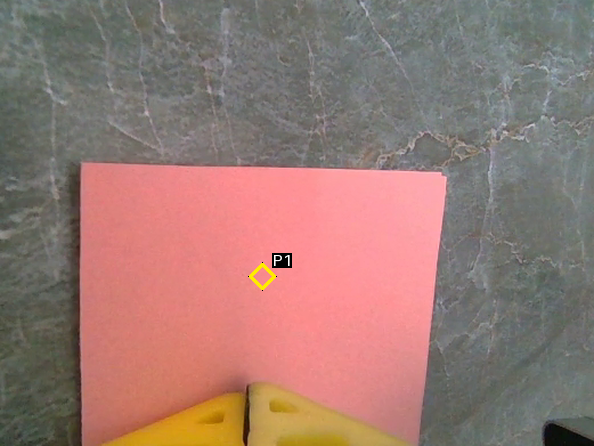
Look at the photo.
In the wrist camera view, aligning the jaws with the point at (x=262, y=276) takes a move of zero centimetres to the right and three centimetres up.
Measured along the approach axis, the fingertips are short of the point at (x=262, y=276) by one centimetre.
